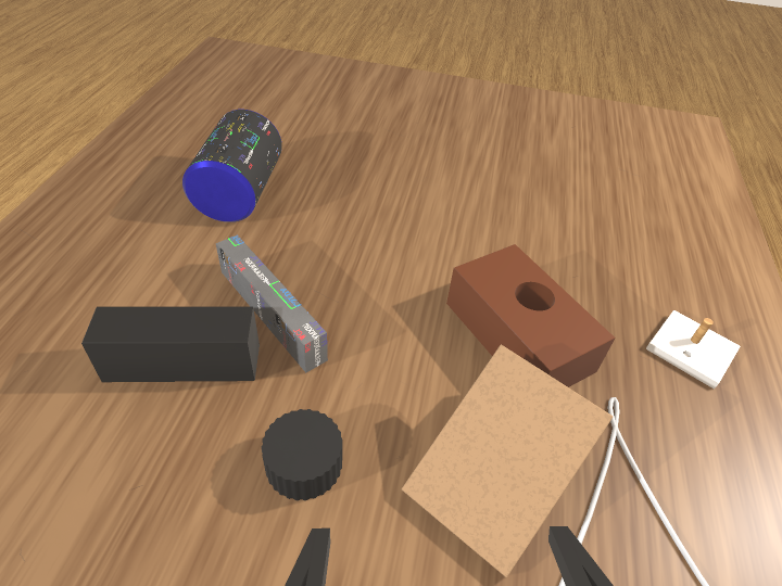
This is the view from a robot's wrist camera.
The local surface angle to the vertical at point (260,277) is 90 degrees.
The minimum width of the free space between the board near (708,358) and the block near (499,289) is 5.9 cm.
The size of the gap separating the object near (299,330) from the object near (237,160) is 5.4 cm.
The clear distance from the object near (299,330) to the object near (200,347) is 1.6 cm.
